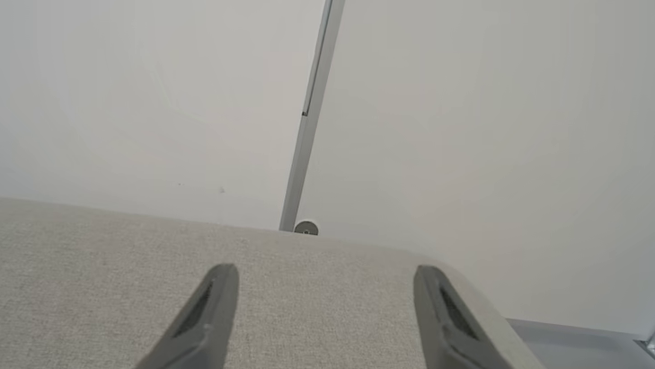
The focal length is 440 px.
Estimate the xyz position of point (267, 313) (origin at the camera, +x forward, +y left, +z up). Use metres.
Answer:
(0.338, 0.047, -0.100)

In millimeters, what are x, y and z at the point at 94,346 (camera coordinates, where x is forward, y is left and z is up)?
(263, 143, -100)

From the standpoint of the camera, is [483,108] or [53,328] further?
[483,108]

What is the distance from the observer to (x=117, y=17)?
0.543 meters

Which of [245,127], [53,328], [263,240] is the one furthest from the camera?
[245,127]

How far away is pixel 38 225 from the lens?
0.372 metres

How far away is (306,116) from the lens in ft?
2.132

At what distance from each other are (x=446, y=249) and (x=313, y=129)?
33.3 cm

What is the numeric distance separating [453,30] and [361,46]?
13.1 centimetres

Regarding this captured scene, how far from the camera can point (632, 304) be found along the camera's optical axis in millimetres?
912

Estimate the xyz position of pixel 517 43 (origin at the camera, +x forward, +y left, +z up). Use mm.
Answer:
(648, -274, 203)

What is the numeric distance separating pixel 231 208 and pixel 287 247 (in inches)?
9.83

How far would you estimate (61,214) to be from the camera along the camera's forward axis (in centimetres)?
40.0

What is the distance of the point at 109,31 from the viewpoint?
1.798 feet

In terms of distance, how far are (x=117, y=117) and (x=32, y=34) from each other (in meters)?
0.136

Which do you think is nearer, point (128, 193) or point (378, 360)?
point (378, 360)

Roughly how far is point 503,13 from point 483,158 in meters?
0.219

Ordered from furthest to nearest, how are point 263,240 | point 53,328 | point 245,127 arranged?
point 245,127 → point 263,240 → point 53,328

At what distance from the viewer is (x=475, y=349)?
0.250 ft

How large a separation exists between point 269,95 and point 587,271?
2.286 ft

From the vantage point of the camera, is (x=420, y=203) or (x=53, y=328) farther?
(x=420, y=203)

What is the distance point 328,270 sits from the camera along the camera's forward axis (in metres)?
0.427

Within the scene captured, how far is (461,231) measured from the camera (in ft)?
2.556
